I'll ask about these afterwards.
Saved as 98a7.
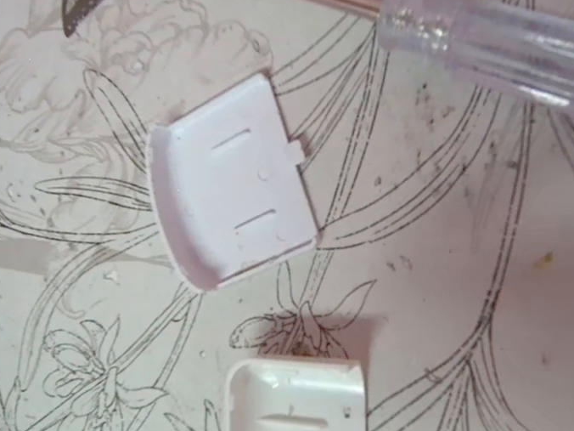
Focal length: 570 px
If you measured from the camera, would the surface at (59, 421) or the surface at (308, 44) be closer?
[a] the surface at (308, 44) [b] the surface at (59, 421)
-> a
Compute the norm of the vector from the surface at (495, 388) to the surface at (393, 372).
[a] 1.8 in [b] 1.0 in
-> b
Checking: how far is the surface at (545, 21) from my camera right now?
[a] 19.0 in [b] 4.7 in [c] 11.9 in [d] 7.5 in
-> b
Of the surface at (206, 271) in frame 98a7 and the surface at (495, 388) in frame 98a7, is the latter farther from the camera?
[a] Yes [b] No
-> b
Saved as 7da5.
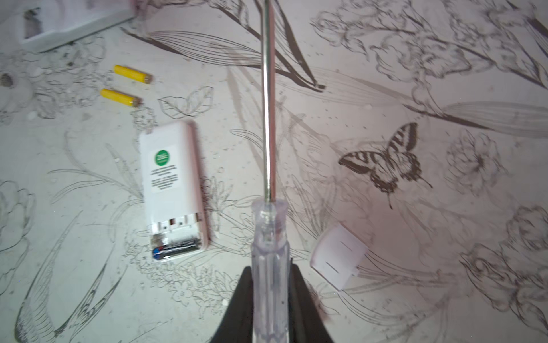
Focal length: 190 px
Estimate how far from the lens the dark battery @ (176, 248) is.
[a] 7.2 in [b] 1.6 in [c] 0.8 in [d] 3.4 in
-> a
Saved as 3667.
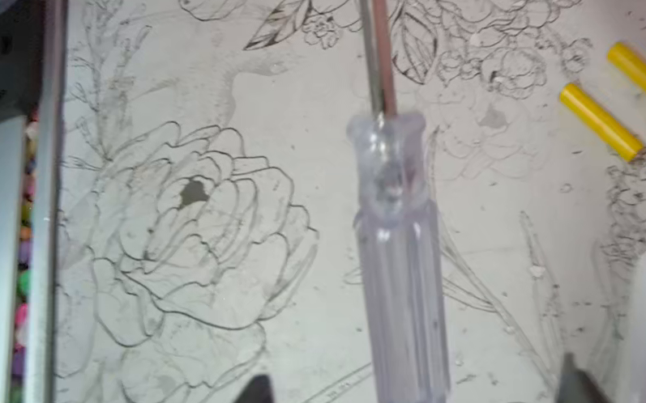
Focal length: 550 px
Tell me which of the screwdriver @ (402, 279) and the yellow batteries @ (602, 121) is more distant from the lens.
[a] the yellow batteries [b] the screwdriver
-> a
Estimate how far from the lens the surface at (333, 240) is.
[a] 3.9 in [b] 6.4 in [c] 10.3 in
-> c
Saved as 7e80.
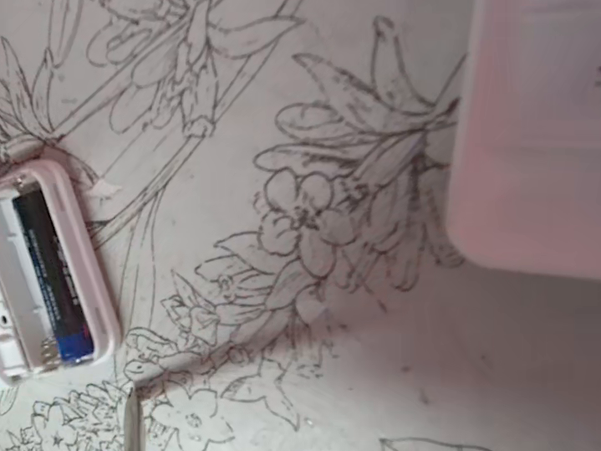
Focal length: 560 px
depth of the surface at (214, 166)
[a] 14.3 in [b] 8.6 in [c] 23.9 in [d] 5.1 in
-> d
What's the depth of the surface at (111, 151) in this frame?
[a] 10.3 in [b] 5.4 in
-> b
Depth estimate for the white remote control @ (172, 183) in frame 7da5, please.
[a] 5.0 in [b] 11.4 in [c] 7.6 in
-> c
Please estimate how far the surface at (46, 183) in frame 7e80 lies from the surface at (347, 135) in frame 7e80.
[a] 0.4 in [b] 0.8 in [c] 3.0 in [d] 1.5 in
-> c
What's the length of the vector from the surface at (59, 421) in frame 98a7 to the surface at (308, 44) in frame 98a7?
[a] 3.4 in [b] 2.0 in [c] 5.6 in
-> c
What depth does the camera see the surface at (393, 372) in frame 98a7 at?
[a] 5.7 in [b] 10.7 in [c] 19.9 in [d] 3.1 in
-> a
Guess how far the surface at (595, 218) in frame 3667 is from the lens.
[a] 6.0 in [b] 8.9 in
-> b
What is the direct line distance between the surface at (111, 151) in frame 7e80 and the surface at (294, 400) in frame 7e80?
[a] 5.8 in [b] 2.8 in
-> b
